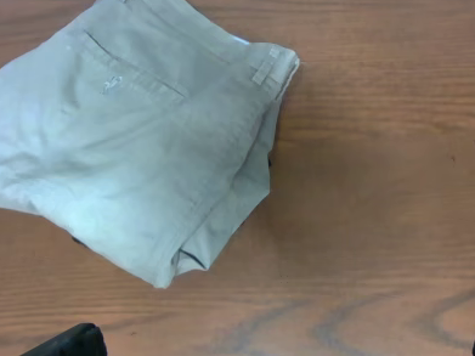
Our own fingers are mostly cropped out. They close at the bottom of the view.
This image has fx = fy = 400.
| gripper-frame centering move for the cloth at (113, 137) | 15.4 cm to the left, then 2.7 cm down |
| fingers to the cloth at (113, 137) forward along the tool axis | 26.1 cm |
